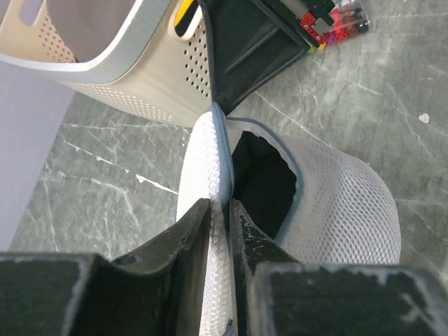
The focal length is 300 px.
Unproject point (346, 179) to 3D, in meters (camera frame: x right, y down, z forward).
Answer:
(0.082, 0.008, 0.200)

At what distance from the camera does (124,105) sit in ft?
1.361

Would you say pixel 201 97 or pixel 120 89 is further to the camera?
pixel 201 97

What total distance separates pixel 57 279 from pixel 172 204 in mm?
407

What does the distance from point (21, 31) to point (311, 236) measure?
55.1 centimetres

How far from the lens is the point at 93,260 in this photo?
1.43 inches

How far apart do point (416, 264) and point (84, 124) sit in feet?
1.918

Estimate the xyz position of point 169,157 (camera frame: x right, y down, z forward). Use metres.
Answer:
(-0.083, -0.016, 0.461)

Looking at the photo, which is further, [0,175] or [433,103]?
[0,175]

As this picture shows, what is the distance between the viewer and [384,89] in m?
0.324

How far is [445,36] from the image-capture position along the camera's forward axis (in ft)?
1.000

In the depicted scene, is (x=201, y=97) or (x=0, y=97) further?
(x=0, y=97)

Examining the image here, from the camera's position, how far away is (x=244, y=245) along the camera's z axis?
8.8cm

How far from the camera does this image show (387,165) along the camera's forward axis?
11.95 inches

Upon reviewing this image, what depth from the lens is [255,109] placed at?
40.3 centimetres

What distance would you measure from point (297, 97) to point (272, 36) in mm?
204

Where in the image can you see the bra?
[262,183]

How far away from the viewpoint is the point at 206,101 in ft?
1.233
